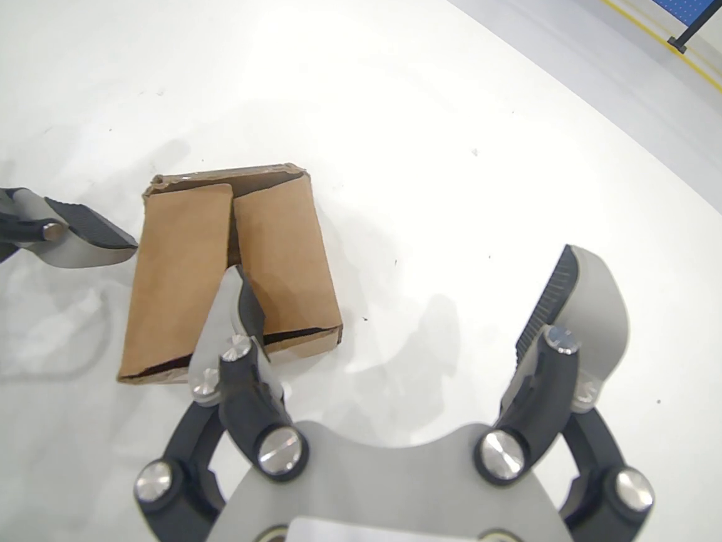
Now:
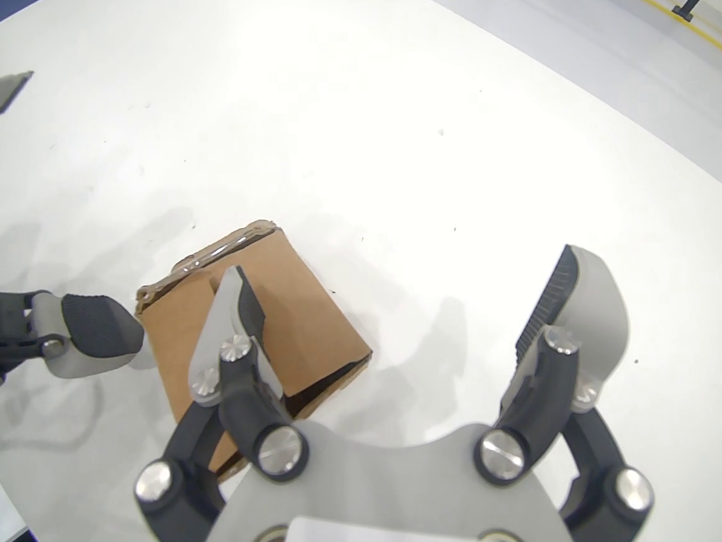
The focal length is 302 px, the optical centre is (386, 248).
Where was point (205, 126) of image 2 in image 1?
[226, 122]
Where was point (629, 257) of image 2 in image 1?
[652, 295]
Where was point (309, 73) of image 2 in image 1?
[339, 75]
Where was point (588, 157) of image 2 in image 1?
[614, 190]
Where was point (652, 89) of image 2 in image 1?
[643, 116]
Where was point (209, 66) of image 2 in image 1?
[231, 55]
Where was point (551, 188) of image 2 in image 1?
[582, 219]
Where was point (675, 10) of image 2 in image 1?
[670, 41]
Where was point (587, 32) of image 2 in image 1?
[586, 55]
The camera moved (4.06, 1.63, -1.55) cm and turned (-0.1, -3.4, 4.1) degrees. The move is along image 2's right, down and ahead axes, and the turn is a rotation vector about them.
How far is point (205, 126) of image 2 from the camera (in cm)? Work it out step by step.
In image 1: (226, 122)
Lens distortion: too large to triangulate
Estimated depth: about 26.6 cm
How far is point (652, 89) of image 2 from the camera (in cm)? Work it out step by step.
In image 1: (643, 116)
Lens distortion: too large to triangulate
Estimated depth: about 146.8 cm
